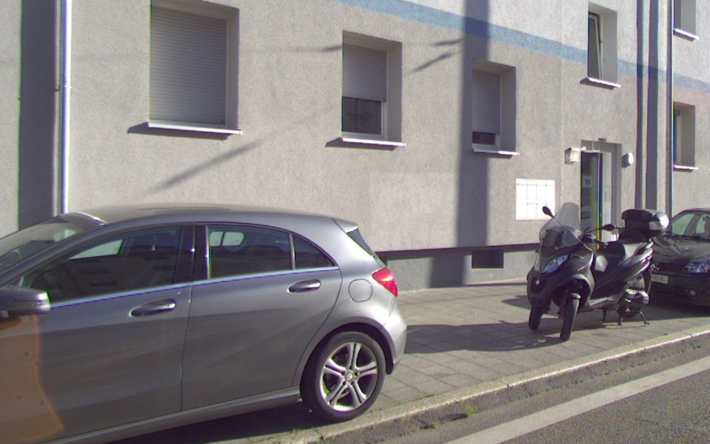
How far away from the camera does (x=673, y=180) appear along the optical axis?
43.0 feet

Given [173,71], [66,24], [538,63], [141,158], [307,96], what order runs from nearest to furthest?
[66,24]
[141,158]
[173,71]
[307,96]
[538,63]

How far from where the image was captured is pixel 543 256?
22.5 ft

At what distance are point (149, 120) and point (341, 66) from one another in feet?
9.13

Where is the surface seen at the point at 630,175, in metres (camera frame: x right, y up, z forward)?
(5.85, 0.93, 12.69)

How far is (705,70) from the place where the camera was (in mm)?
14243

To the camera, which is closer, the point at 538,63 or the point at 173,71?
the point at 173,71

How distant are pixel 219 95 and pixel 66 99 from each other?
1.87 meters

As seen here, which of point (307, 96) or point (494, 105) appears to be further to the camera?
point (494, 105)

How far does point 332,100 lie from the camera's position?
8634 millimetres

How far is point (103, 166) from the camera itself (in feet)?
23.5

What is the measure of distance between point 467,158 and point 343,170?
2391 millimetres

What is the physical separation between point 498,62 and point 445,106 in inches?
68.2

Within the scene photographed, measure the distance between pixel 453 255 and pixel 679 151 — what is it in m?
8.02

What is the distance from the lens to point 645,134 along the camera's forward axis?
1288 centimetres

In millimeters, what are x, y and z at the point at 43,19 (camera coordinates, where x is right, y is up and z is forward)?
(-3131, 1996, 6768)

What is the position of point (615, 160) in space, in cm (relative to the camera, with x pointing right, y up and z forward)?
(550, 125, 1265)

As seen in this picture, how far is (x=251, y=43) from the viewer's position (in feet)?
26.2

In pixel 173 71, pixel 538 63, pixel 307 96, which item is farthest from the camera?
pixel 538 63

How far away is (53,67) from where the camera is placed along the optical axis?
684 centimetres

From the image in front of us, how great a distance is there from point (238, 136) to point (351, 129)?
1958 millimetres

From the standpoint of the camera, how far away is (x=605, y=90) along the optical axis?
12.1 metres

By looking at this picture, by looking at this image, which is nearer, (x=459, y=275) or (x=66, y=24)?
(x=66, y=24)
